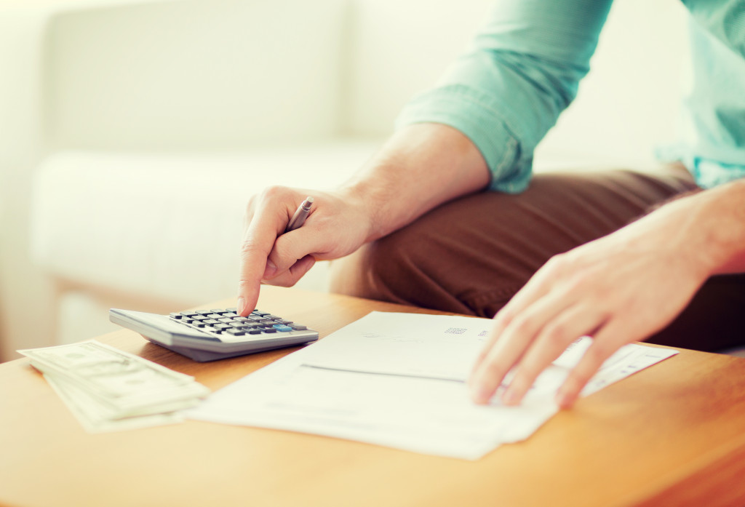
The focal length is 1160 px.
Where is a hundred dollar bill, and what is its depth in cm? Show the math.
Location: (117, 377)
Opposite edges: (19, 350), (205, 395)
Span in the image = sqrt((205 - 19)^2 + (395 - 350)^2) = 191 px
Physical span: about 11.6 cm
Depth = focal length * physical span / span in the image = 1160 * 11.6 / 191 = 70.5 cm
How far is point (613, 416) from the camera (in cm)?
66.4
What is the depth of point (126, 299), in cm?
147.3
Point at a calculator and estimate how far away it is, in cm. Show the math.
Location: (214, 332)
Opposite edges: (109, 318), (317, 338)
Span in the image = sqrt((317 - 109)^2 + (338 - 318)^2) = 209 px
Physical span: about 13.8 cm
Depth = focal length * physical span / span in the image = 1160 * 13.8 / 209 = 76.6 cm
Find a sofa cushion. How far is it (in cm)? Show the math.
Location: (163, 216)
Opposite edges: (32, 243), (369, 156)
Span in the image = sqrt((369 - 32)^2 + (243 - 156)^2) = 348 px
Physical span: about 43.2 cm
Depth = focal length * physical span / span in the image = 1160 * 43.2 / 348 = 144.0 cm
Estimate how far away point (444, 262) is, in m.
0.935
